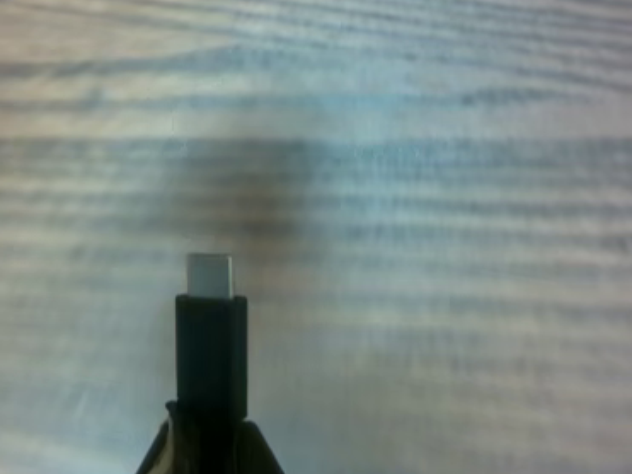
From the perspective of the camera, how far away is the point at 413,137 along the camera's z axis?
0.155 metres

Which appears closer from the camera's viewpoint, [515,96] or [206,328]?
[206,328]

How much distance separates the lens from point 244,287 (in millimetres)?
153

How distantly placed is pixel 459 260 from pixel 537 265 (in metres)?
0.021

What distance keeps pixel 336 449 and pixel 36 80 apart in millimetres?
133

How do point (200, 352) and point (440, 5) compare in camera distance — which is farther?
point (440, 5)

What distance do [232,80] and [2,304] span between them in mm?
91

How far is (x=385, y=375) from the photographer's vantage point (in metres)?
0.158

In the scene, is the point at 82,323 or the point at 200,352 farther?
the point at 82,323

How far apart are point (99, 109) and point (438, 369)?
0.387 ft

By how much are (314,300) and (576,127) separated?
83 mm

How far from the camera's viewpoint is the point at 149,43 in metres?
0.147

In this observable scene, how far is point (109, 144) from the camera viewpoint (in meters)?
0.147

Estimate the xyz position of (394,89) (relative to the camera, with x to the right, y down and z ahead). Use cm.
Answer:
(2.0, -3.9, 15.4)

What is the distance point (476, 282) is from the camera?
0.159m

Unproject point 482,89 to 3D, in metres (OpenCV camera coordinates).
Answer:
(0.043, -0.039, 0.156)

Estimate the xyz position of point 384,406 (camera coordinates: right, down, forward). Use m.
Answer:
(0.018, 0.047, 0.159)

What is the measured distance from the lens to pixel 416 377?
0.522ft

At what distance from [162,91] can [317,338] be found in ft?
0.264

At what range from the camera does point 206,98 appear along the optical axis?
0.489ft

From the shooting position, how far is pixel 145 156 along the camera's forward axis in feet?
0.486
